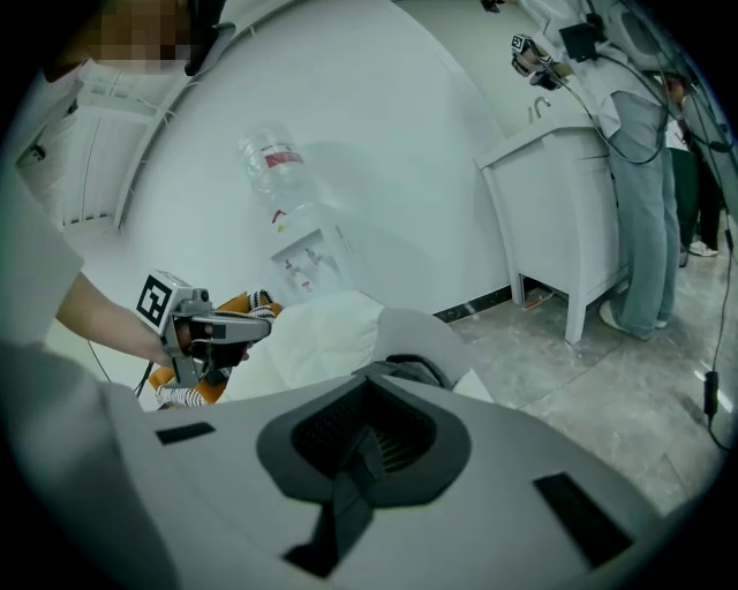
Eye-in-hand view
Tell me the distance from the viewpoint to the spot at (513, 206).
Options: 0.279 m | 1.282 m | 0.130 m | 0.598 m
0.598 m
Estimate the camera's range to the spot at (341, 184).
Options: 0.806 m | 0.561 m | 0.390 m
0.806 m
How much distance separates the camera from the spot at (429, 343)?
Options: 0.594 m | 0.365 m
0.365 m
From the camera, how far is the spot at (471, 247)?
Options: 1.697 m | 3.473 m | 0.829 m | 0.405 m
0.829 m
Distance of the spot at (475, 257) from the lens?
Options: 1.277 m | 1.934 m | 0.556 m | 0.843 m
0.843 m
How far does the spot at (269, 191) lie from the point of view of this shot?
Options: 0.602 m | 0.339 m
0.602 m
